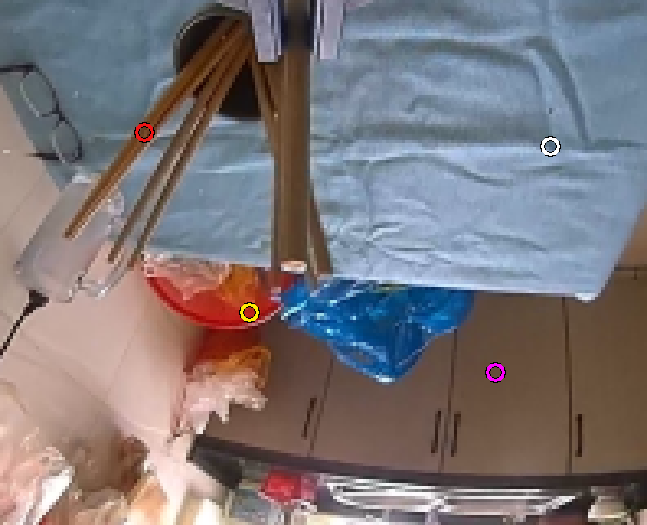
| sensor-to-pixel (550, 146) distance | 0.383m |
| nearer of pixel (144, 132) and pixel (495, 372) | Pixel (144, 132) |
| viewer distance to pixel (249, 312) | 1.011m |
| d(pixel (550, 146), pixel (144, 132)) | 0.322m |
